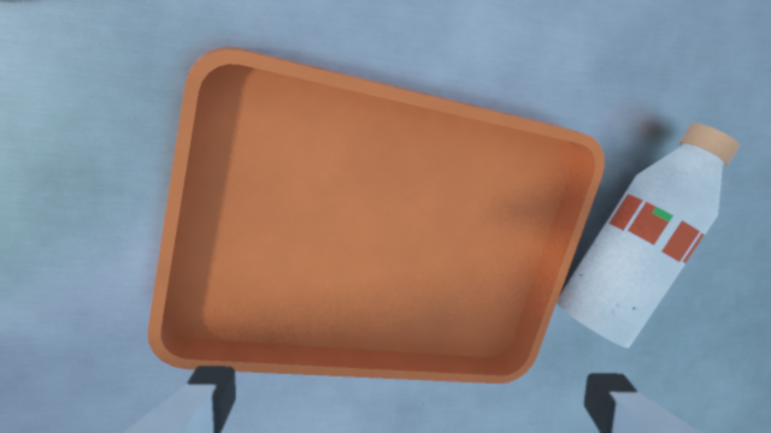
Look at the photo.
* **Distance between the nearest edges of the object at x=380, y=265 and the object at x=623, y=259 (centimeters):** 0.9
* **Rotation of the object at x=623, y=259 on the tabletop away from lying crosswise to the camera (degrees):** 59
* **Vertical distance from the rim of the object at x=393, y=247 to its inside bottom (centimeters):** 2.1
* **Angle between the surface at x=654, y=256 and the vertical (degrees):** 63
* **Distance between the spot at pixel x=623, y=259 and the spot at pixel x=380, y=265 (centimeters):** 14.6
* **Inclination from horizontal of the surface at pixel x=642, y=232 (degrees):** 56
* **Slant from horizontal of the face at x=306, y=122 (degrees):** 0
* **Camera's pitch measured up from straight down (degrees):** 26
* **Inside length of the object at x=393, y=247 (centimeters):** 22.0
